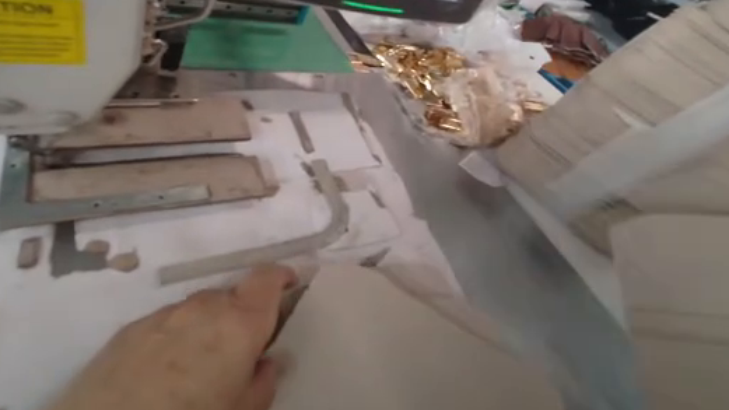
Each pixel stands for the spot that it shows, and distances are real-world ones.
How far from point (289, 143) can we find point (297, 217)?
0.09m

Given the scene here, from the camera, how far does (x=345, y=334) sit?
12.65 inches

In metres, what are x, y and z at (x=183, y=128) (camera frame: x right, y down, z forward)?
(-0.143, -0.077, 0.343)

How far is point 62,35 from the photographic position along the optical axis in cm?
15.3

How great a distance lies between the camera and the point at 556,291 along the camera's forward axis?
54.9 cm

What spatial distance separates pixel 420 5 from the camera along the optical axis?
1.142ft

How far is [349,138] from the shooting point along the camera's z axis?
1.431ft

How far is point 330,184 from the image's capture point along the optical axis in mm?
398

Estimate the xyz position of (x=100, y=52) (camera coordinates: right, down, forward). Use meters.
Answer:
(-0.112, -0.082, 0.169)

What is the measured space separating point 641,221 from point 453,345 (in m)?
0.19

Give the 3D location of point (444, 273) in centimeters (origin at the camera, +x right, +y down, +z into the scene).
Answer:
(6.0, 6.3, 37.8)

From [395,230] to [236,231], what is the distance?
0.13m

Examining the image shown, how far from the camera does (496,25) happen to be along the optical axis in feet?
1.85

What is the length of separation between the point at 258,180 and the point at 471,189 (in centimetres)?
27.4

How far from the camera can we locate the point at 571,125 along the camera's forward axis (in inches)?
16.84

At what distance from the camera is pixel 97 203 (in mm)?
288

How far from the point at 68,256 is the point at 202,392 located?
0.16 m

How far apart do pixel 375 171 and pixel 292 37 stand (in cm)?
29.8
